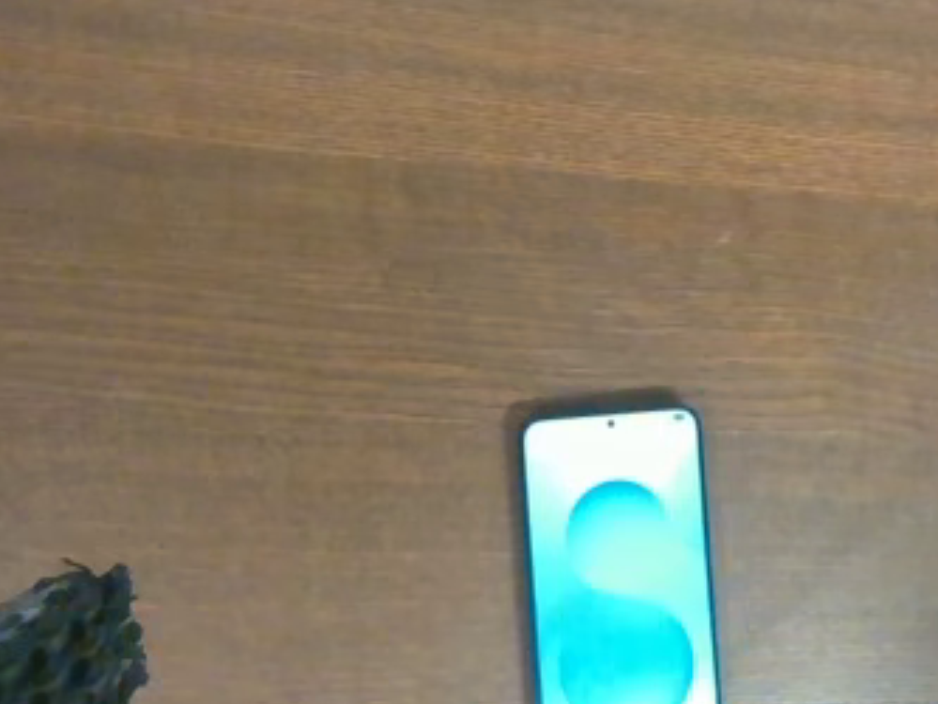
<question>The distance from the gripper fingertips to the phone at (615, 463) is what in millimetres? Reply in plain English.</question>
<answer>My estimate: 277 mm.</answer>
